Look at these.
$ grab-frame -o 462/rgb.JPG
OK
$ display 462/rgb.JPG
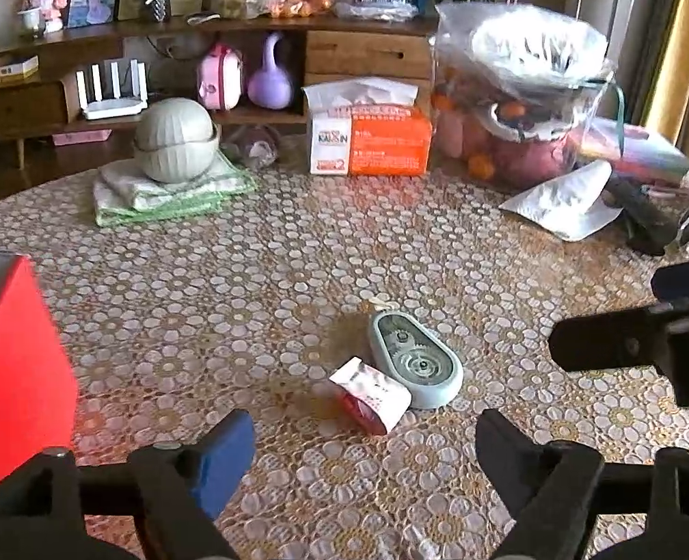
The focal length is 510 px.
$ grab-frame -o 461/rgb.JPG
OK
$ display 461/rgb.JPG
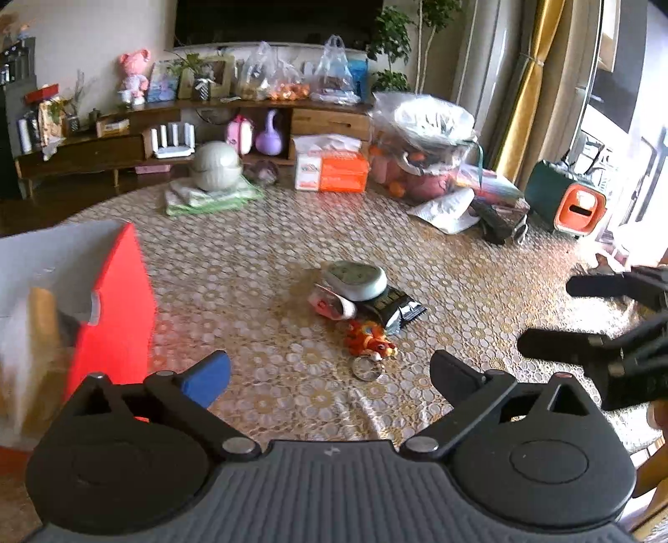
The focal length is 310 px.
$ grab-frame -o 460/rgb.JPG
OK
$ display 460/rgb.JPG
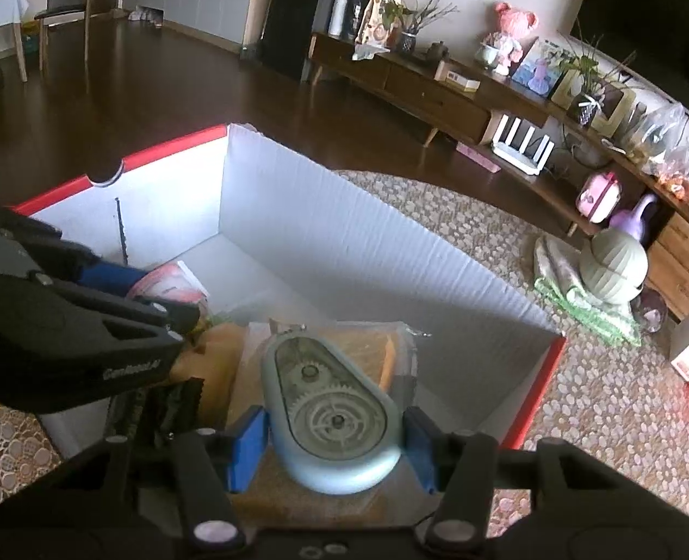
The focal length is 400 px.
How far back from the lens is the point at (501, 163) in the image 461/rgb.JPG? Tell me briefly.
That's 56.8 inches.

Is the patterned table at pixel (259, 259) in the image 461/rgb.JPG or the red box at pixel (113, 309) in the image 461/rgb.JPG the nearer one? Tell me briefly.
The red box is closer.

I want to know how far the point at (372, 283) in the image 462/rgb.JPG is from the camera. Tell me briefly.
Maybe 16.0 inches.

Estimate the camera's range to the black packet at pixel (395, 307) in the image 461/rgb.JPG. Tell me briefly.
Somewhere near 11.9 inches.

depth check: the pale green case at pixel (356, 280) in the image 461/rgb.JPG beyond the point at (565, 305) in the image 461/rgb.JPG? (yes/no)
No

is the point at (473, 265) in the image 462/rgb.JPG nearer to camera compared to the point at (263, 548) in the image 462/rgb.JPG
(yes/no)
No

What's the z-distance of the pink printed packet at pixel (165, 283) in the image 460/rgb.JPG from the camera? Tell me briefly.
Looks like 8.2 inches.

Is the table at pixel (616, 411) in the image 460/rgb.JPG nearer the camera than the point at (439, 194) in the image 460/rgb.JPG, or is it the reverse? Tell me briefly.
the table at pixel (616, 411) in the image 460/rgb.JPG

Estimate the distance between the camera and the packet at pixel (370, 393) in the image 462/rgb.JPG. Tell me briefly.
Roughly 11.1 inches.

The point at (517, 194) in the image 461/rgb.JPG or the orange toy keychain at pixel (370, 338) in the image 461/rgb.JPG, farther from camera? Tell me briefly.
The point at (517, 194) in the image 461/rgb.JPG is deeper.

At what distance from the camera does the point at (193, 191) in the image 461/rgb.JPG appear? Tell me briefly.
19.0 inches.

